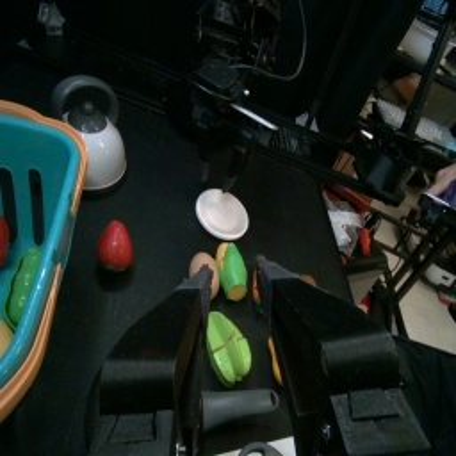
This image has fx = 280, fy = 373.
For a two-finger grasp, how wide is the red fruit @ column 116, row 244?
0.044 m.
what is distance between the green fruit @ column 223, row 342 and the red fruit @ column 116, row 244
0.165 m.
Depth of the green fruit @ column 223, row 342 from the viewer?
0.336 m.
